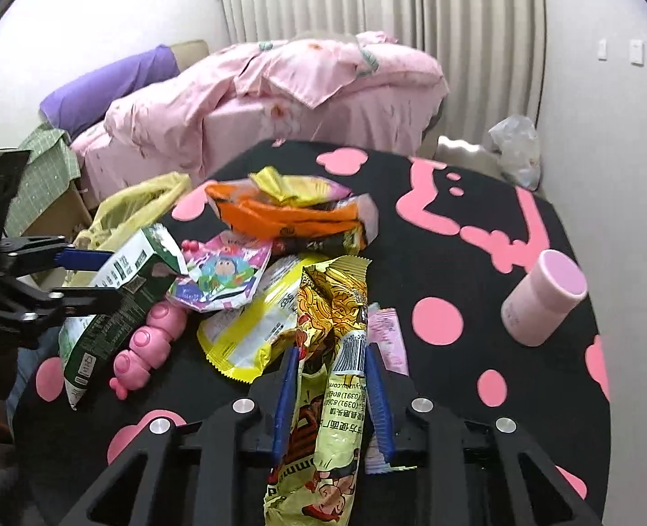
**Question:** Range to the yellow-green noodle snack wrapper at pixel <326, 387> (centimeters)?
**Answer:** The camera is 10.7 centimeters from the yellow-green noodle snack wrapper at pixel <326, 387>.

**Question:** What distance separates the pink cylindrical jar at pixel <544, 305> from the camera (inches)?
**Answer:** About 6.1 inches.

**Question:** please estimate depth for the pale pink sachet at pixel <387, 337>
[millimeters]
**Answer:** It's roughly 188 millimeters from the lens.

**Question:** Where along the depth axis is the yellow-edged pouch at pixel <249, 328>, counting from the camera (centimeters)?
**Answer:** About 17.9 centimeters from the camera.

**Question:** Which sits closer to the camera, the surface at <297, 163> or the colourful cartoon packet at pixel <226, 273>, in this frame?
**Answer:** The colourful cartoon packet at pixel <226, 273> is in front.

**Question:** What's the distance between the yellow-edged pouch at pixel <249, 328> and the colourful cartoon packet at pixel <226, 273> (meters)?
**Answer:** Somewhere around 0.044 meters.

